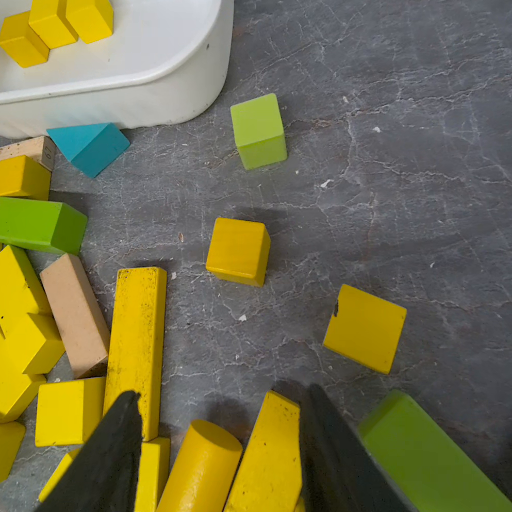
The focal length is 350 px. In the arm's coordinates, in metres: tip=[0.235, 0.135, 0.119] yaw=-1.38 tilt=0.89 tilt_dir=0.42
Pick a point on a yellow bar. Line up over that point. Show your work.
Yellow bar: pixel (269, 461)
Spot straight below the gripper: (267, 398)
Error right in the image ~ 0.000 m
Error up in the image ~ -0.026 m
Image right, in the arm's axes = (cos(yaw), sin(yaw)) = (cos(-1.38), sin(-1.38)) = (0.190, -0.982)
Image up, in the arm's axes = (-sin(yaw), cos(yaw)) = (0.982, 0.190)
Move = error right * image right + error up * image up = 0.000 * (0.190, -0.982) + (-0.026) * (0.982, 0.190) = (-0.026, -0.005) m
New position = tip + move = (0.235, 0.135) + (-0.026, -0.005) = (0.209, 0.130) m
Length of the move = sqrt((-0.026)**2 + (-0.005)**2) = 0.026 m
Lined up already (within 0.02 m)? 0.026 >= 0.02, so no
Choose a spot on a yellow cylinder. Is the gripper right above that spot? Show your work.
Yellow cylinder: pixel (199, 473)
Spot straight below the gripper: (267, 398)
Error right in the image ~ -0.033 m
Error up in the image ~ -0.030 m
Image right, in the arm's axes = (cos(yaw), sin(yaw)) = (cos(-1.38), sin(-1.38)) = (0.190, -0.982)
Image up, in the arm's axes = (-sin(yaw), cos(yaw)) = (0.982, 0.190)
Move = error right * image right + error up * image up = -0.033 * (0.190, -0.982) + (-0.030) * (0.982, 0.190) = (-0.036, 0.027) m
New position = tip + move = (0.235, 0.135) + (-0.036, 0.027) = (0.199, 0.162) m
Length of the move = sqrt((-0.036)**2 + 0.027**2) = 0.045 m
Lined up (within 0.02 m)? 0.045 >= 0.02, so no
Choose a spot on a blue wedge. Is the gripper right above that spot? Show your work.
Blue wedge: pixel (90, 146)
Spot straight below the gripper: (267, 398)
Error right in the image ~ -0.118 m
Error up in the image ~ 0.154 m
Image right, in the arm's axes = (cos(yaw), sin(yaw)) = (cos(-1.38), sin(-1.38)) = (0.190, -0.982)
Image up, in the arm's axes = (-sin(yaw), cos(yaw)) = (0.982, 0.190)
Move = error right * image right + error up * image up = -0.118 * (0.190, -0.982) + 0.154 * (0.982, 0.190) = (0.129, 0.145) m
New position = tip + move = (0.235, 0.135) + (0.129, 0.145) = (0.364, 0.280) m
Length of the move = sqrt(0.129**2 + 0.145**2) = 0.194 m
Lined up (within 0.02 m)? 0.194 >= 0.02, so no
